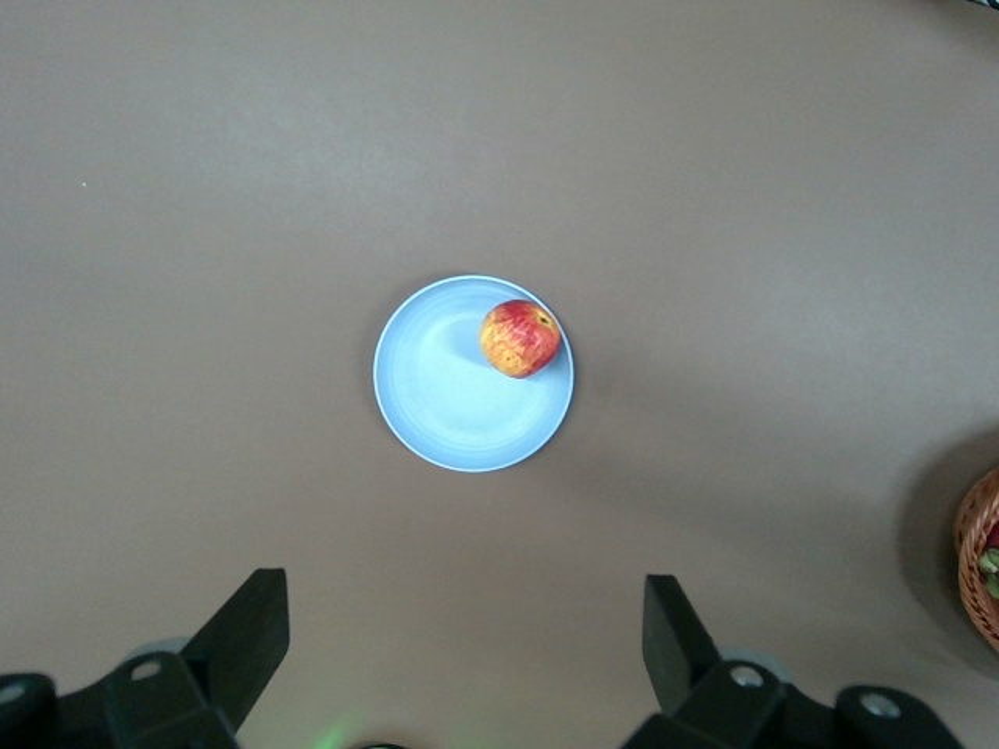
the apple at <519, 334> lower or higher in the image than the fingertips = higher
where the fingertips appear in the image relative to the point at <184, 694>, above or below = above
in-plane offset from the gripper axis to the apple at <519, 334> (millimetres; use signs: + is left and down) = [-23, -70]
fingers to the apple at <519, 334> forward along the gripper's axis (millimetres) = 388
